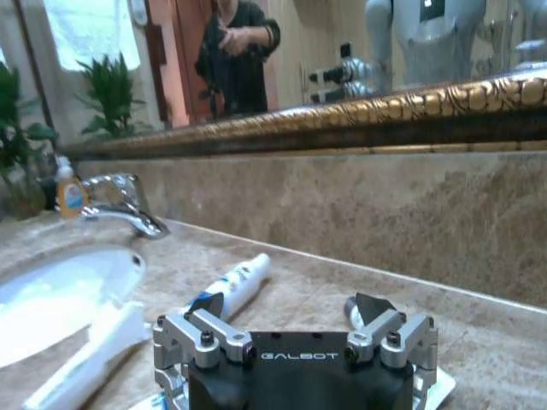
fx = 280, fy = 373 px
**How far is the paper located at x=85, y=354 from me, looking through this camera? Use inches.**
Roughly 11.0 in from the viewpoint.

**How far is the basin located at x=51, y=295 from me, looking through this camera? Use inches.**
Roughly 24.8 in from the viewpoint.

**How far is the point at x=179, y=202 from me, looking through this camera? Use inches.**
Roughly 27.5 in from the viewpoint.

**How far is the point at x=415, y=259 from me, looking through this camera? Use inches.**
Roughly 13.8 in from the viewpoint.

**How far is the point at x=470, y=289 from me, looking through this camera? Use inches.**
Roughly 12.5 in from the viewpoint.

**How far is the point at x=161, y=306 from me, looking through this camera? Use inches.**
Roughly 16.1 in from the viewpoint.

